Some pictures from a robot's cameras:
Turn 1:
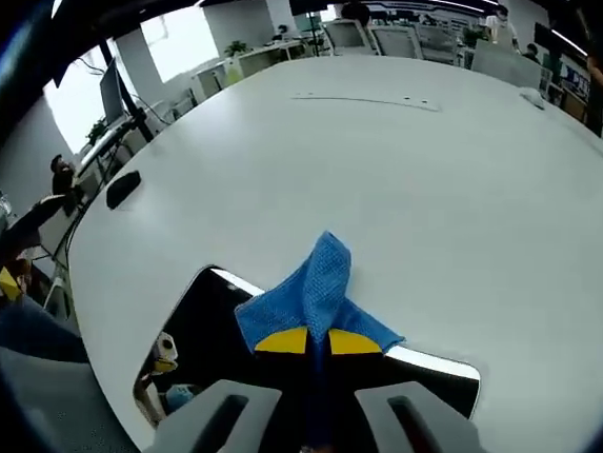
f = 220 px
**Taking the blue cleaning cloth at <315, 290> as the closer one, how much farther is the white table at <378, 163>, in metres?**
0.124

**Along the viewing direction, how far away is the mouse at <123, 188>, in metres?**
0.342

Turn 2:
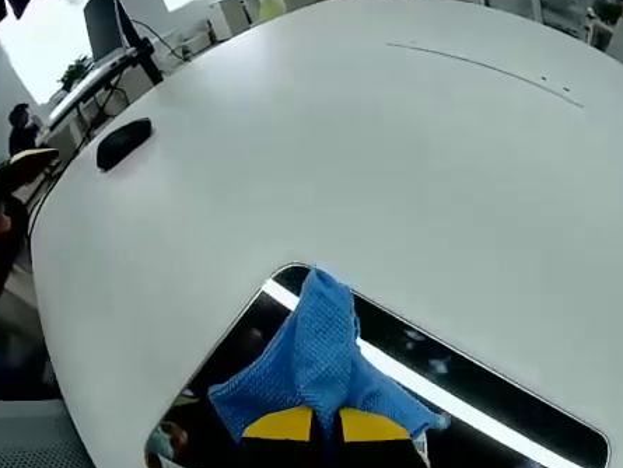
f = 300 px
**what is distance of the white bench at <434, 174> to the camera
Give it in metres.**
0.199

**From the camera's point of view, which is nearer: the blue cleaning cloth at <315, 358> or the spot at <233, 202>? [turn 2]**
blue cleaning cloth at <315, 358>

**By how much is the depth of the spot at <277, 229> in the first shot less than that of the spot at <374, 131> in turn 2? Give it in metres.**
0.046

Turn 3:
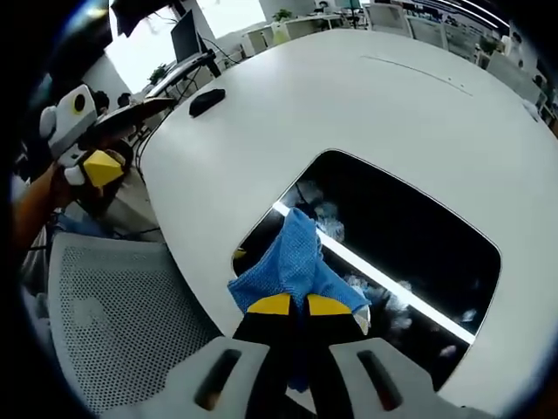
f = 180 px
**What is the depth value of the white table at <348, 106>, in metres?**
0.226

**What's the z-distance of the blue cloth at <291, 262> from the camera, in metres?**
0.104

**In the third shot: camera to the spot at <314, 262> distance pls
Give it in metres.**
0.106

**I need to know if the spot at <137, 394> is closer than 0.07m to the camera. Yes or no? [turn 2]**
No

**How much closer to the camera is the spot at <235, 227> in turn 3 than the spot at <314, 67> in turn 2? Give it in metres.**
0.183

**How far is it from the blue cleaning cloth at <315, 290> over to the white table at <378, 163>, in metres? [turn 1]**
0.177

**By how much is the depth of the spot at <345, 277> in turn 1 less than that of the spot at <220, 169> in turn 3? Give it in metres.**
0.119

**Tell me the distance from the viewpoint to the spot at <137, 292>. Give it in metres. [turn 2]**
0.195

